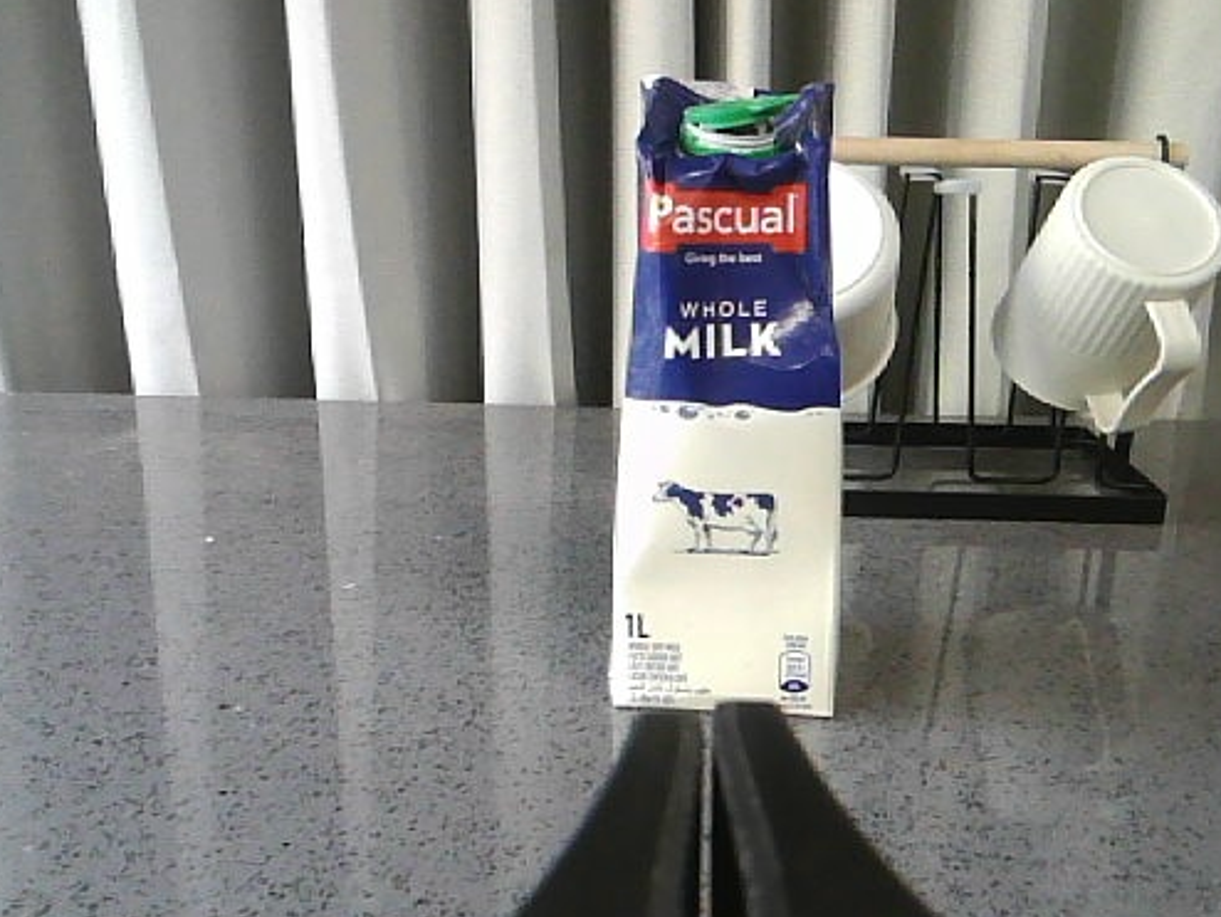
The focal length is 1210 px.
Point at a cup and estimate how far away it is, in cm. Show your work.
Location: (1093, 325)
Opposite edges: (1062, 405), (1183, 173)
Size in pixels = √((1183 − 1062)² + (405 − 173)²) = 262 px
Physical size ≈ 11.8 cm
Distance = focal length × physical size / size in pixels = 1210 × 11.8 / 262 = 54.5 cm
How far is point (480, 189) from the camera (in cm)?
73.8
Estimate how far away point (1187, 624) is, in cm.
48.4
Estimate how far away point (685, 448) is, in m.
0.367
